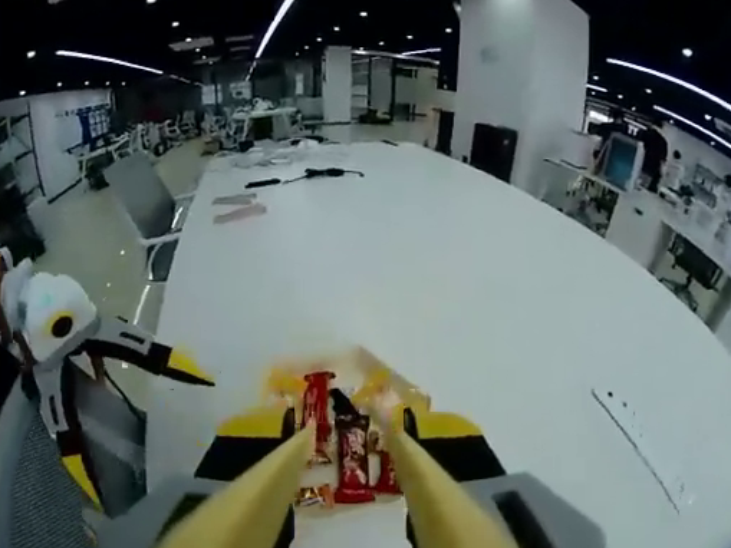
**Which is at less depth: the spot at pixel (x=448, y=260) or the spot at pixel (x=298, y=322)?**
It looks like the spot at pixel (x=298, y=322) is nearer.

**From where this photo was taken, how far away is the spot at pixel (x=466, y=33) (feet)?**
Somewhere near 8 ft.

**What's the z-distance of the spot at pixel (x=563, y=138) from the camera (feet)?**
About 6 ft.

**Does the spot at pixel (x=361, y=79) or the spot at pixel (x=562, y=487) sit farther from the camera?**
The spot at pixel (x=361, y=79), it's more distant.

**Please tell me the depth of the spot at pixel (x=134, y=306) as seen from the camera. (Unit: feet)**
Looks like 5 ft.

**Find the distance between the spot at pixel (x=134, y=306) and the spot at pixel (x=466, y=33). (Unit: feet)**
The distance is about 13 ft.

